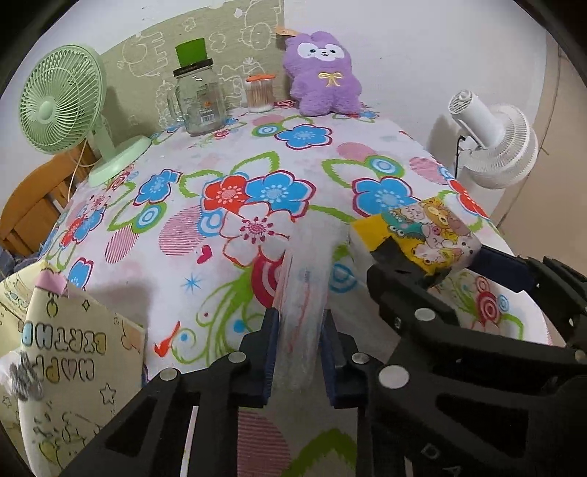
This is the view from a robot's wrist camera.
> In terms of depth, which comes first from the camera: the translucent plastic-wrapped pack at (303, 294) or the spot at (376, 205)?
the translucent plastic-wrapped pack at (303, 294)
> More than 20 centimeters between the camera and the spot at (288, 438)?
no
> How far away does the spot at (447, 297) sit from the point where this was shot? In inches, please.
6 inches
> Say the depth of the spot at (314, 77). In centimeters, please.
31 centimeters
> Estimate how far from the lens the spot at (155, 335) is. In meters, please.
0.14 meters
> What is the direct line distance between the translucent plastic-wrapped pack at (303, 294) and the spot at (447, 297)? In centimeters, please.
11 centimeters
